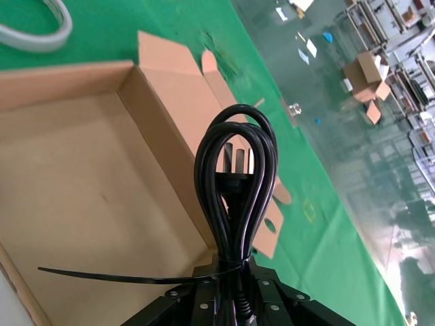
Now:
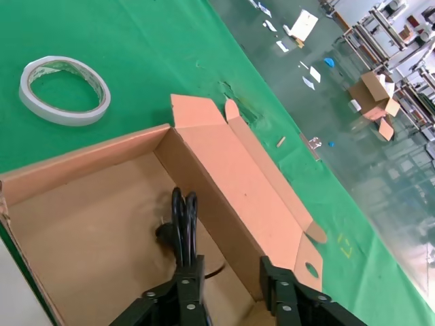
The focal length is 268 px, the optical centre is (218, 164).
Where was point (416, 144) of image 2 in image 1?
[401, 130]
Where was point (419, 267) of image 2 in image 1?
[384, 245]
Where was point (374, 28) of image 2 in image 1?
[378, 6]
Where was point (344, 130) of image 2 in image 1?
[333, 109]
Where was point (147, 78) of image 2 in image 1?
[118, 14]
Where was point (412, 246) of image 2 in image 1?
[381, 226]
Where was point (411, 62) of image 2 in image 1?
[409, 47]
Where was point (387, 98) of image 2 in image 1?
[379, 80]
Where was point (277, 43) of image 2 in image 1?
[277, 9]
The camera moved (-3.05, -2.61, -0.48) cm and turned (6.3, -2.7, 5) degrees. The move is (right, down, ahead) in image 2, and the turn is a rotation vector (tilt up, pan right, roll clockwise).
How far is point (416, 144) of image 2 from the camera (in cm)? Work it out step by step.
Same point in image 1: (401, 130)
Lens distortion: small
With the camera's turn undone = (401, 130) rotated by (-6.3, 2.7, -5) degrees = (415, 142)
Parallax in y = 142 − 144 = -2 px, too small to triangulate
Depth ≈ 531.4 cm
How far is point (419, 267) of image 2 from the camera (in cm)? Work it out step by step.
Same point in image 1: (384, 245)
Lens distortion: small
With the camera's turn undone = (384, 245) rotated by (-6.3, 2.7, -5) degrees = (417, 265)
Parallax in x = 417 − 419 = -2 px, too small to triangulate
Depth ≈ 276.8 cm
